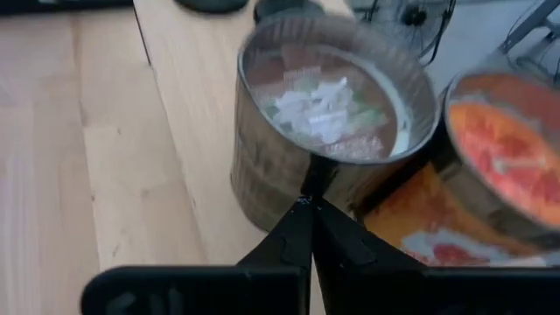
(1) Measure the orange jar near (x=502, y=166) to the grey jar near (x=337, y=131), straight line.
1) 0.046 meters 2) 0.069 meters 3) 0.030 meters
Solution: 2
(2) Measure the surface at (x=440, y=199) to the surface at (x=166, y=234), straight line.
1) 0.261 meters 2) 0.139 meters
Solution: 1
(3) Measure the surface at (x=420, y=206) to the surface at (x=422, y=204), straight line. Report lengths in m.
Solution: 0.002 meters
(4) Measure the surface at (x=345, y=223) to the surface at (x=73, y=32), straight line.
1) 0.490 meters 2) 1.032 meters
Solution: 1
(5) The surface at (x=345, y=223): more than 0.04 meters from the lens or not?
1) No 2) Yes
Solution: 2
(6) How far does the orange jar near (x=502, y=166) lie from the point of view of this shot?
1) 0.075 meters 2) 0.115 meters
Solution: 2
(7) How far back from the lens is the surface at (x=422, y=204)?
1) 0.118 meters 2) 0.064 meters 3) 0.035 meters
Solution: 1
